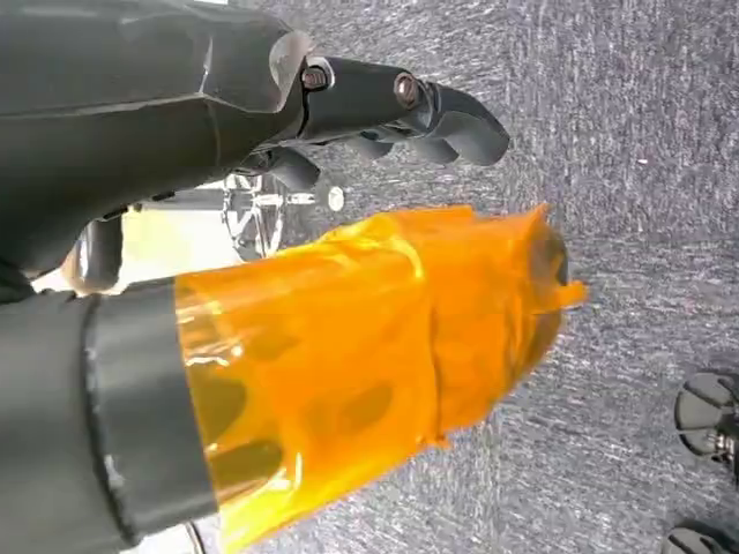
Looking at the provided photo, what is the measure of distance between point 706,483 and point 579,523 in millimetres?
183

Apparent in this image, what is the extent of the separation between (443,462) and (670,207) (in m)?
0.526

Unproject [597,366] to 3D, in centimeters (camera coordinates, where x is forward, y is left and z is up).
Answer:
(60.9, -28.4, -11.2)

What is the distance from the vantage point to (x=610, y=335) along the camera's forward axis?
1.944ft

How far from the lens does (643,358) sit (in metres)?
0.566

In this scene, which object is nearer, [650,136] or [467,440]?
[650,136]

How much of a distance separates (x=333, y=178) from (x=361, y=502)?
0.648m

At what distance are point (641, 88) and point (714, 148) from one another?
103 mm

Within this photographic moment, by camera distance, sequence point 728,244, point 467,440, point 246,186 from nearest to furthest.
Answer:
point 728,244
point 467,440
point 246,186

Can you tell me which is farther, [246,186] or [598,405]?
[246,186]

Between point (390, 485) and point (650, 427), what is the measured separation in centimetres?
50.8

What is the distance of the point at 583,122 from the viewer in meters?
0.588

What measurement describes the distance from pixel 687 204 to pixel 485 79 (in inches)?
12.34

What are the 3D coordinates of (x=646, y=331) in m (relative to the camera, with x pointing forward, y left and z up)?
(0.560, -0.318, -0.063)

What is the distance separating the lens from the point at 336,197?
0.941 meters

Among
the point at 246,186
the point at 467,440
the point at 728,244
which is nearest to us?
the point at 728,244

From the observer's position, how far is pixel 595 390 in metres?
0.614

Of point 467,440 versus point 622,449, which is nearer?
point 622,449

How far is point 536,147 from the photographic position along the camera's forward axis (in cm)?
63.8

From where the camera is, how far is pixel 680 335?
53.3 centimetres

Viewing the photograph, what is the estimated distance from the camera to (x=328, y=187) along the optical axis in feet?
3.145

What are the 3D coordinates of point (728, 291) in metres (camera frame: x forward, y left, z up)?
(0.495, -0.367, -0.015)

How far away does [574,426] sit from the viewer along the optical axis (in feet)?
2.104
